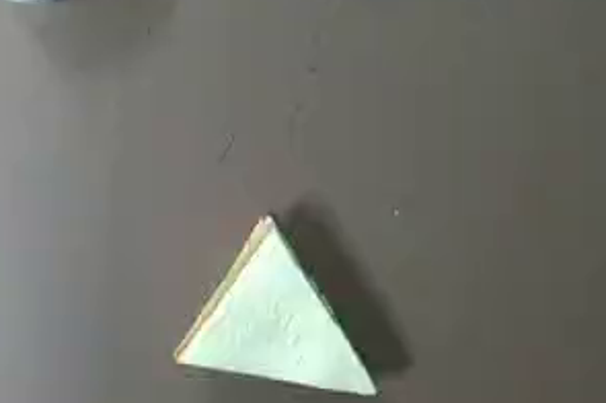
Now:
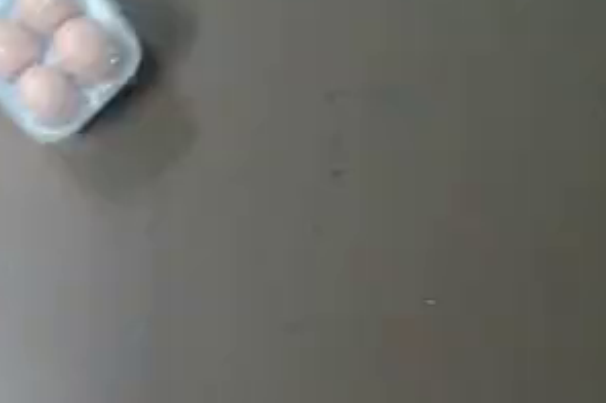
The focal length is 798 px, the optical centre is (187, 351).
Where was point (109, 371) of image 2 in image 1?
[64, 254]
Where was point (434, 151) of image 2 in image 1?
[419, 54]
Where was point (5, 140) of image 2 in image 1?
out of view
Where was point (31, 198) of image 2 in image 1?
out of view
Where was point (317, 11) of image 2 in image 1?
out of view
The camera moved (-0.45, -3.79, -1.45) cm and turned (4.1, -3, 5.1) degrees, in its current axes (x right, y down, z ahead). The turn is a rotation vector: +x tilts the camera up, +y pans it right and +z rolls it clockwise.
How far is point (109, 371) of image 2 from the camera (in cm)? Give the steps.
In image 1: (64, 254)
Lens distortion: small
Corrected for the turn = (64, 254) rotated by (-4.1, 3, -5.1) degrees = (102, 321)
Shift in y = 321 − 371 = -50 px
Pixels from centre = 321 − 351 = -30 px
Depth = (focal length × move down − pixels from centre × move ahead) ÷ shift = (798 × (-3.79) − (-30) × (-1.45)) ÷ (-50) = (-3024.42 − 43.5) ÷ (-50) = -3067.92 ÷ (-50) = 61.4 cm
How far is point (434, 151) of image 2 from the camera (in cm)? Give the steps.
In image 1: (419, 54)
Lens distortion: small
Corrected for the turn = (419, 54) rotated by (-4.1, 3, -5.1) degrees = (434, 92)
Shift in y = 92 − 151 = -59 px
Pixels from centre = 92 − 351 = -259 px
Depth = (focal length × move down − pixels from centre × move ahead) ÷ shift = (798 × (-3.79) − (-259) × (-1.45)) ÷ (-59) = (-3024.42 − 375.55) ÷ (-59) = -3399.97 ÷ (-59) = 57.6 cm
